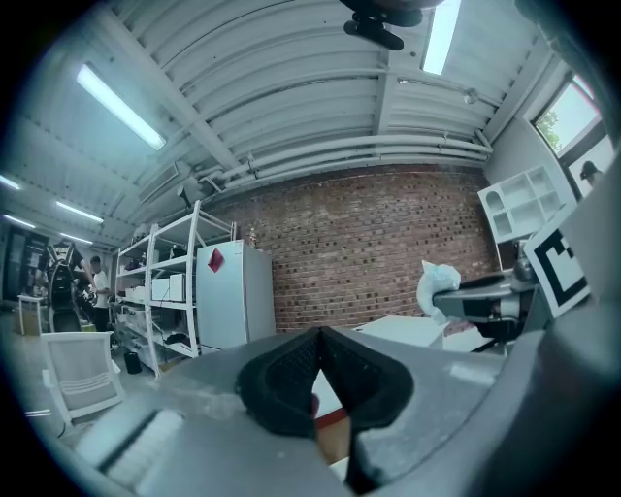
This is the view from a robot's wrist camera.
| the point at (248, 204) depth value | 1.71 m |
| range to the point at (341, 272) | 1.37 m |
| the point at (304, 264) observed depth | 1.44 m |
| camera range to the point at (422, 174) | 1.41 m |
| farther from viewpoint the point at (420, 140) vs the point at (367, 164) | the point at (367, 164) |
| camera range to the point at (394, 202) | 1.40 m |
| straight-line distance the point at (248, 204) to the point at (394, 202) | 1.71 m |
